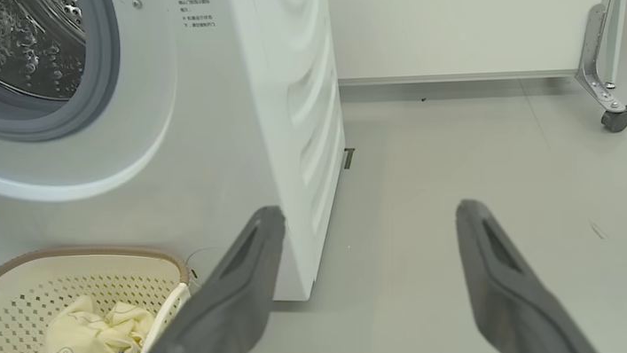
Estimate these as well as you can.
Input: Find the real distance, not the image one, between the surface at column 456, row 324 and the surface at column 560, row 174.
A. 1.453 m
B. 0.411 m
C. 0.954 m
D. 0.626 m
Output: B
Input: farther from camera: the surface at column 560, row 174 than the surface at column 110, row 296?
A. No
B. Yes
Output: B
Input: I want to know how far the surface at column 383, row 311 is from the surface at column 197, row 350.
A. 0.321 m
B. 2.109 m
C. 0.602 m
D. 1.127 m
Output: C
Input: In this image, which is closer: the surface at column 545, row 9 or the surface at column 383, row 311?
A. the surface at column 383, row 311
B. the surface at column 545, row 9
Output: A
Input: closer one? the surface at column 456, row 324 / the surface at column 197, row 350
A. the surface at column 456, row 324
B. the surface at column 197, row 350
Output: B
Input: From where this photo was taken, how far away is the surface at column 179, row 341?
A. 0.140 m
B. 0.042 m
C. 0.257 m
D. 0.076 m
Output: D
